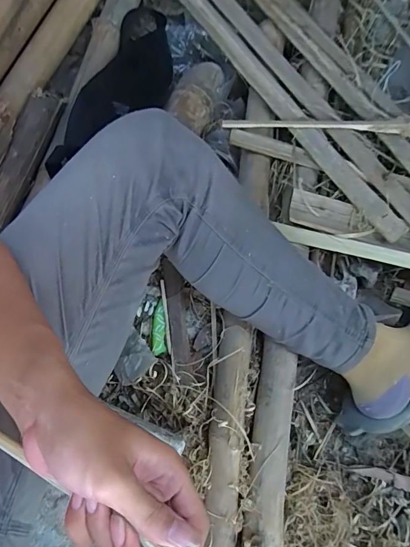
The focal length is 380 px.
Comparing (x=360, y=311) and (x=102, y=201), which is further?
(x=360, y=311)

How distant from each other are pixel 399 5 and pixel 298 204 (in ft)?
1.533

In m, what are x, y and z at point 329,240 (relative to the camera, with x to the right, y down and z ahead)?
(0.177, -0.042, 0.593)

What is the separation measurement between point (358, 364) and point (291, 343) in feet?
0.299

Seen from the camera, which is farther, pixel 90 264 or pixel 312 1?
pixel 312 1

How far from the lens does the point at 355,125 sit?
0.646 m

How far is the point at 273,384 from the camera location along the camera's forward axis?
0.529 meters

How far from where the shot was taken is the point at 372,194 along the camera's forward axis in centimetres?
61.7

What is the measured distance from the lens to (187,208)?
432mm

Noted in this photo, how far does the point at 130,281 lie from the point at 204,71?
1.373 feet

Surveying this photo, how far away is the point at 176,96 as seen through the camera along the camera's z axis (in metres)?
0.634

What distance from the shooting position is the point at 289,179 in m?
0.632

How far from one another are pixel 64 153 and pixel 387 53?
575mm

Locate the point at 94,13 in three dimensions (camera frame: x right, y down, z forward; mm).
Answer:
(-195, -438, 709)

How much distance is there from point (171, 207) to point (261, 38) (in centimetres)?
40.9

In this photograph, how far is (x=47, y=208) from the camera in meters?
0.387

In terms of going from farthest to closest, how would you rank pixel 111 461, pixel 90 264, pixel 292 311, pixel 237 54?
pixel 237 54
pixel 292 311
pixel 90 264
pixel 111 461

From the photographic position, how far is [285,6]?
67.9cm

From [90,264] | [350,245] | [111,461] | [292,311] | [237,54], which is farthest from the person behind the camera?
[237,54]

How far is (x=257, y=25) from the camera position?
68.4 centimetres

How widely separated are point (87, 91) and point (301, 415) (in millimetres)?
553

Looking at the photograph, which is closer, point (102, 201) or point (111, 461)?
point (111, 461)

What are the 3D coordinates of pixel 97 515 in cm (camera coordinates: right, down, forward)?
(-6.3, 14.2, 19.8)
